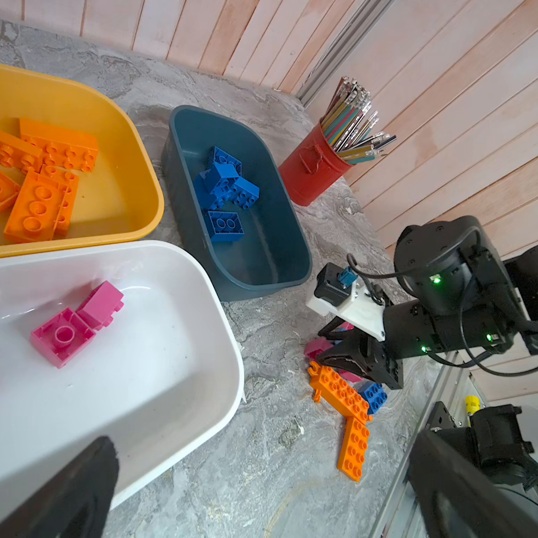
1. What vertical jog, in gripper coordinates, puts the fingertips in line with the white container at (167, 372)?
12.4 cm down
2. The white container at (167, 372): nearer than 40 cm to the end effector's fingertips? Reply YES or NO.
YES
